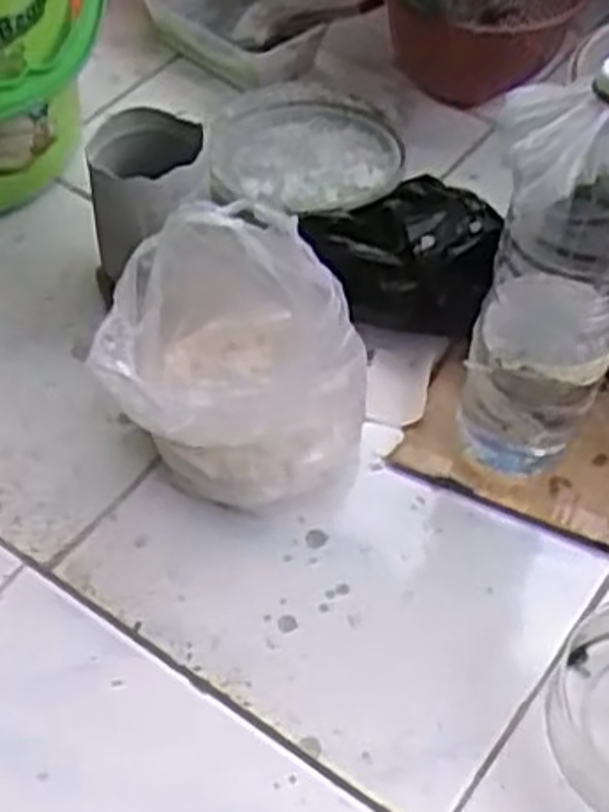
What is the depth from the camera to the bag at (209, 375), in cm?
72.9
